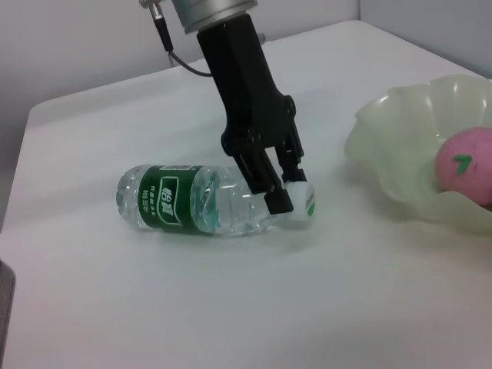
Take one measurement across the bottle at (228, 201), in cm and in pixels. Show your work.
Real size ≈ 18.1 cm
Opposite edges: (116, 197), (313, 204)
Size in pixels = √((313 - 116)² + (204 - 197)²) = 197 px
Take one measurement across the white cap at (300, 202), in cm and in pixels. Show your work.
Real size ≈ 3.4 cm
Opposite edges: (299, 181), (301, 222)
Size in pixels = √((301 - 299)² + (222 - 181)²) = 41 px
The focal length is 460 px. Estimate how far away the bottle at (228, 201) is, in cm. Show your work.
Distance from the camera = focal length × real size / size in pixels = 460 × 18.1 / 197 = 42.3 cm
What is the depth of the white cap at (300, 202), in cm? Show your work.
Distance from the camera = focal length × real size / size in pixels = 460 × 3.4 / 41 = 38.1 cm
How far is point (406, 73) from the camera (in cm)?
63.9
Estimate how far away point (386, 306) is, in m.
0.332
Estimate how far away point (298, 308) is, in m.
0.343
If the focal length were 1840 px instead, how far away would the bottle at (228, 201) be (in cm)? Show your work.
Distance from the camera = focal length × real size / size in pixels = 1840 × 18.1 / 197 = 169.1 cm
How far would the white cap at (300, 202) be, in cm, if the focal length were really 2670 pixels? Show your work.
Distance from the camera = focal length × real size / size in pixels = 2670 × 3.4 / 41 = 221.4 cm
